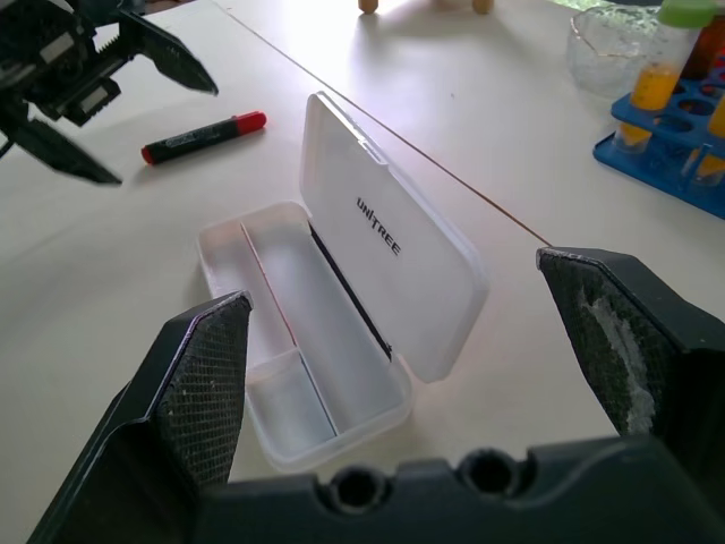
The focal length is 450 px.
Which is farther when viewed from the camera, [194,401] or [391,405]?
[391,405]

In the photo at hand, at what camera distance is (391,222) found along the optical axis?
24.4 centimetres

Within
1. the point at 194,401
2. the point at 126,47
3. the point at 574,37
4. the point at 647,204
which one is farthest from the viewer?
the point at 574,37

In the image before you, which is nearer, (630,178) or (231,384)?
(231,384)

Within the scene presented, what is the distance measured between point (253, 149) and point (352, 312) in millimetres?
216

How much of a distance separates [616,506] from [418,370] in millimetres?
198

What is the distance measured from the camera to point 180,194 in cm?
37.9

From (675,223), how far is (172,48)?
1.317 ft

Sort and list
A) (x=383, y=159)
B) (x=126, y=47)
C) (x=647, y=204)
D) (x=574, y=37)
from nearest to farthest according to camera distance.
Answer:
(x=383, y=159), (x=126, y=47), (x=647, y=204), (x=574, y=37)

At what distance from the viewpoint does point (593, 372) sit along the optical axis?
0.081 meters

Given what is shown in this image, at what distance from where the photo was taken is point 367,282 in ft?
0.902

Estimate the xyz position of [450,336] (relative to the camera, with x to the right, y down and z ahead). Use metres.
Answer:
(0.044, 0.031, 0.211)

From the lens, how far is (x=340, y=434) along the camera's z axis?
235mm

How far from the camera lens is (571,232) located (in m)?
0.351

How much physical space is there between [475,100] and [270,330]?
351 mm

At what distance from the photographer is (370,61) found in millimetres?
545

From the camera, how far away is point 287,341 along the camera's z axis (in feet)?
0.918

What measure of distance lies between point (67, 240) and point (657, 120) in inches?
18.84

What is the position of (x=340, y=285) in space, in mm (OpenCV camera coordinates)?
(-11, 10, 309)

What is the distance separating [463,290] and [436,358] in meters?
0.042

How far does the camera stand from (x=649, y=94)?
0.354m

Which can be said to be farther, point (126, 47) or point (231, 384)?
point (126, 47)

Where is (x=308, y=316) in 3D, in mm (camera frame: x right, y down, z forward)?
(-31, 30, 292)
